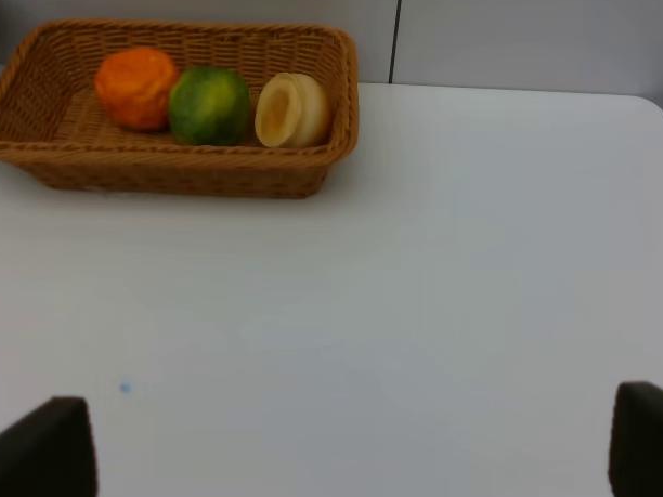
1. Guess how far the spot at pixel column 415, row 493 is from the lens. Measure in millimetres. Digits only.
380
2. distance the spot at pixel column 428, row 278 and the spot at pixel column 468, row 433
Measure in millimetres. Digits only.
126
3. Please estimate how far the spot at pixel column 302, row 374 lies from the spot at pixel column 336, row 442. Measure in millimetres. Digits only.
53
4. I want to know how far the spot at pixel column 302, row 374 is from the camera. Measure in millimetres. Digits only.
432
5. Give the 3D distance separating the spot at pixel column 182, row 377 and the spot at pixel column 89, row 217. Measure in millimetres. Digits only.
178
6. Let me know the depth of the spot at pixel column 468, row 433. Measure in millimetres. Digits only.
406
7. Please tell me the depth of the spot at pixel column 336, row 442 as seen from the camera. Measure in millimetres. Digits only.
400
